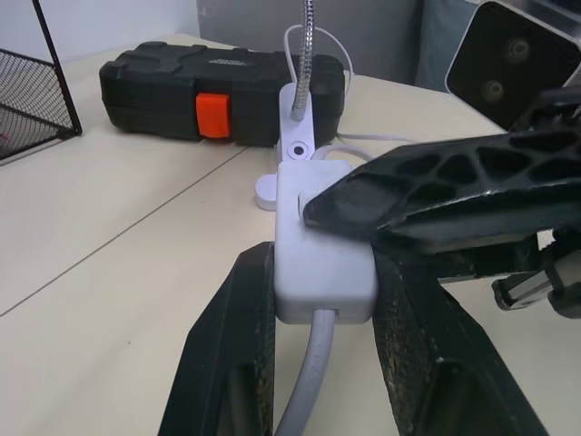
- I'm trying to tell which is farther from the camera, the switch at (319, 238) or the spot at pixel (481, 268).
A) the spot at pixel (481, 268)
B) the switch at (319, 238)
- A) the spot at pixel (481, 268)
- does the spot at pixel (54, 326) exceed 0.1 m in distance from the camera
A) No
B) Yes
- B) Yes
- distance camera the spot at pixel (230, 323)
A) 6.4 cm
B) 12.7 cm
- A) 6.4 cm
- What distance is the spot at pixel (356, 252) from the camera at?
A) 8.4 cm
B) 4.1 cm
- A) 8.4 cm
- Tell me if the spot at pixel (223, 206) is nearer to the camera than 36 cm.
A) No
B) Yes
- B) Yes
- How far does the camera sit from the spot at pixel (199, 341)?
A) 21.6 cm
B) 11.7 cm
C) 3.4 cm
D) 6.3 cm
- D) 6.3 cm
